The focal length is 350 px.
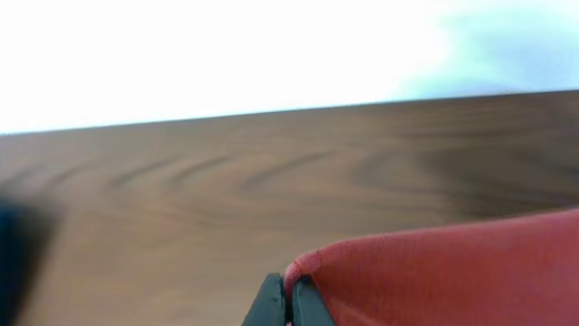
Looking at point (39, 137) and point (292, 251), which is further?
point (39, 137)

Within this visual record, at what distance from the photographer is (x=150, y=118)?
0.494m

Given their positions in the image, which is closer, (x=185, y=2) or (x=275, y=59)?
(x=185, y=2)

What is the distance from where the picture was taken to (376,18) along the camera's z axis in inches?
11.74

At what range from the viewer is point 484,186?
0.347 m

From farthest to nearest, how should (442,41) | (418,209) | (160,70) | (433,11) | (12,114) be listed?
(12,114), (160,70), (418,209), (442,41), (433,11)

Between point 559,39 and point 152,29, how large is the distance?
0.368 meters

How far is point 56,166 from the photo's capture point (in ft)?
1.693

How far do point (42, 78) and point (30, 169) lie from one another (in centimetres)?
18.0

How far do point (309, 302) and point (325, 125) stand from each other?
0.361 metres

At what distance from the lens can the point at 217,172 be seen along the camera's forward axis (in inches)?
17.20

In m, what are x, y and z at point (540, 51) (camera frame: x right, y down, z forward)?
(0.228, -0.101, 0.316)

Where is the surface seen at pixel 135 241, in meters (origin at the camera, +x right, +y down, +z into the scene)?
(-0.192, 0.098, 0.426)

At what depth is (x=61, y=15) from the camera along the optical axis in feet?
1.081

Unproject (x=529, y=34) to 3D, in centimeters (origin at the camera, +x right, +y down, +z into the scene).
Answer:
(20.7, -11.0, 29.9)

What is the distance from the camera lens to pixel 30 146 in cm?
55.0

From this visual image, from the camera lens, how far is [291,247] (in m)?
0.373

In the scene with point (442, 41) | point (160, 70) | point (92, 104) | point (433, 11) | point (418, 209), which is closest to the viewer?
point (433, 11)

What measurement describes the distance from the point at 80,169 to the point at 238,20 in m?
0.348

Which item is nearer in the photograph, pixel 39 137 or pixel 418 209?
pixel 418 209

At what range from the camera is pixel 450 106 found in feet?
1.284

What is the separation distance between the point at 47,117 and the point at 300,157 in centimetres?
40.3

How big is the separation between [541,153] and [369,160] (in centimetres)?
16.8
